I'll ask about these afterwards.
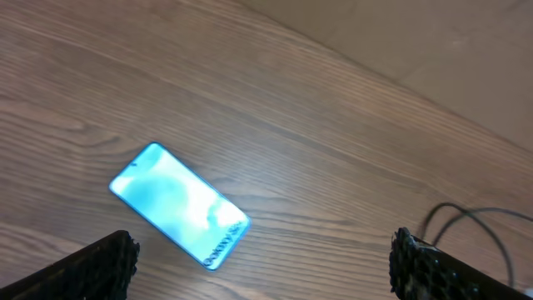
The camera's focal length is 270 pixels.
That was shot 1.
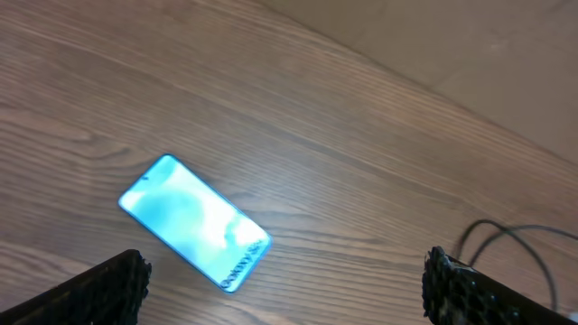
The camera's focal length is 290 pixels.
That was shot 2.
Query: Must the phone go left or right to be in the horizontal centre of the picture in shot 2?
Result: Right.
